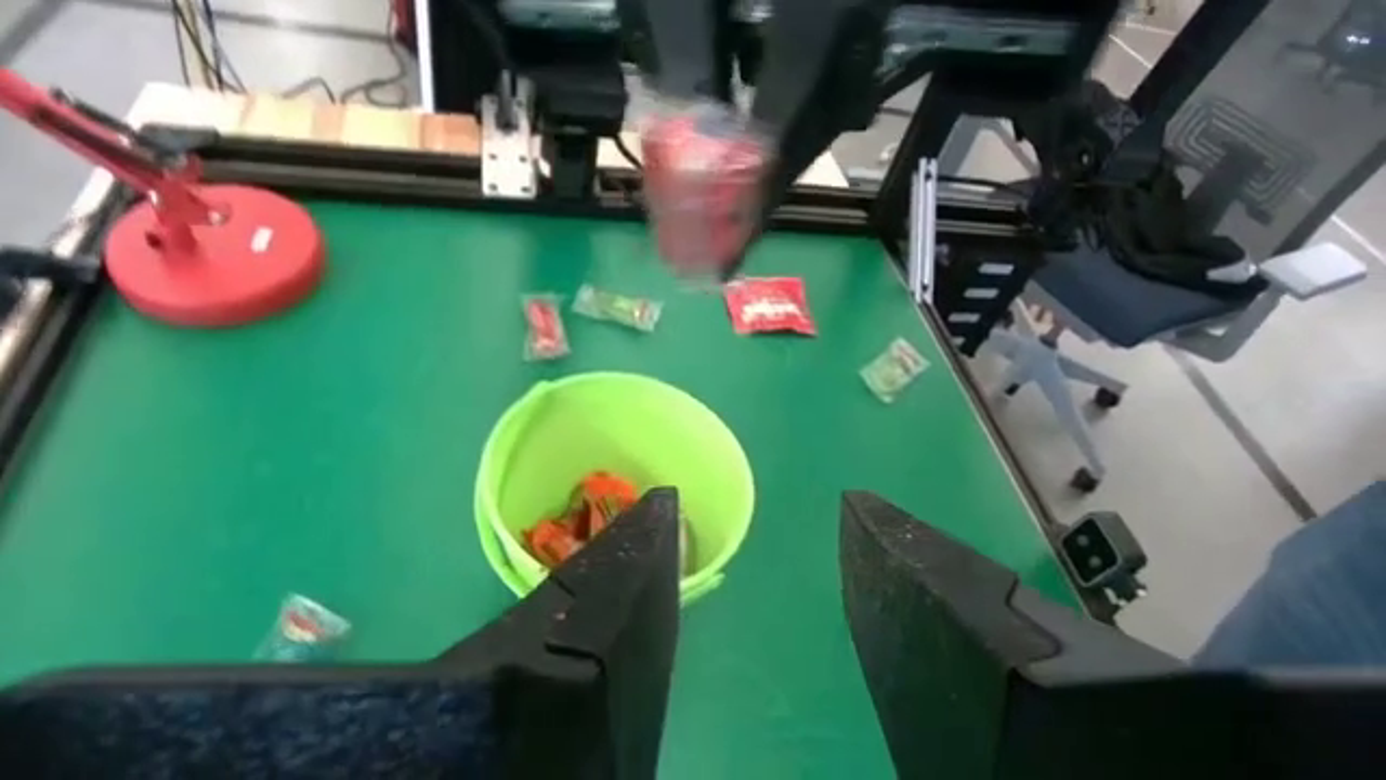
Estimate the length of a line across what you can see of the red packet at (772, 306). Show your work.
Actual size ≈ 7.9 cm
Endpoints: (728, 306), (806, 306)
Apparent size = 806 − 728 = 78 px
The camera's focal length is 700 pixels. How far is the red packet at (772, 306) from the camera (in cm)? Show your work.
Distance from the camera = focal length × actual size / apparent size = 700 × 7.9 / 78 = 70.9 cm
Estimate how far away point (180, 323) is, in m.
0.52
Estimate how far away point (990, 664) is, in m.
0.06
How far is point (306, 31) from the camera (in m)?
2.50
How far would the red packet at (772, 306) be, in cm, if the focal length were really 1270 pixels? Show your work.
Distance from the camera = focal length × actual size / apparent size = 1270 × 7.9 / 78 = 128.6 cm
